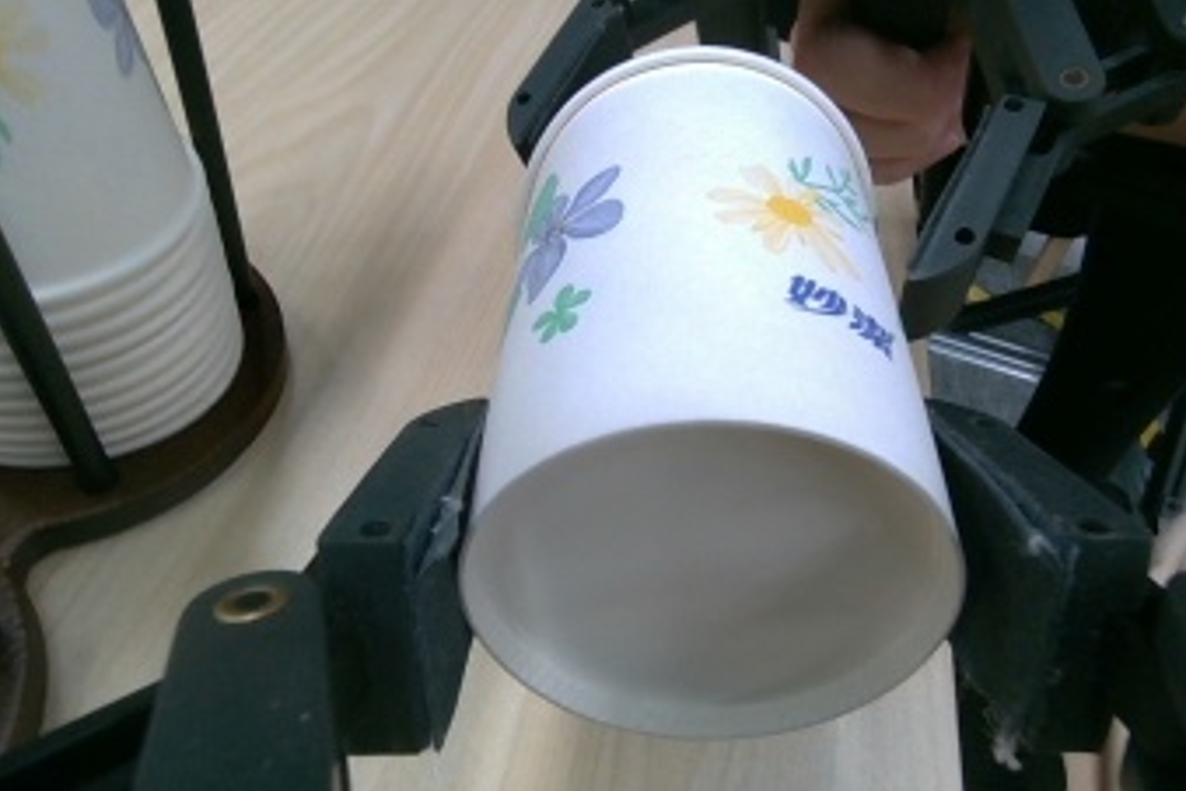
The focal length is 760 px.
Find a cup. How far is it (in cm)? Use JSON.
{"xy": [718, 390], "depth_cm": 6.6}
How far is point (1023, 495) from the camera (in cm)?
7.1
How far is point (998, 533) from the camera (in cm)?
7.3
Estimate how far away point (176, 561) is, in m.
0.176
